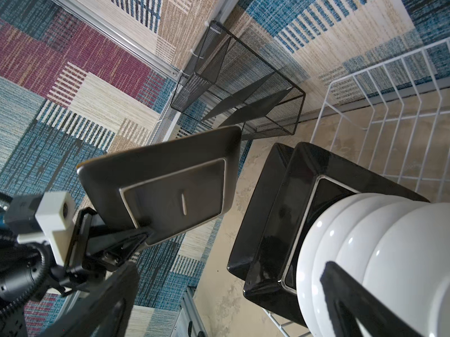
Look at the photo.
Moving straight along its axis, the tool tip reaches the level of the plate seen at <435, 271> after 4.0 cm.
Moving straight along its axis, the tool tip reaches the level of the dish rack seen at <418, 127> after 27.4 cm.
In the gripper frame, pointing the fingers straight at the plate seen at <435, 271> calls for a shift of 17.2 cm to the right and 5.7 cm down.
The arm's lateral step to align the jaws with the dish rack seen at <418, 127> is 34.7 cm to the right.
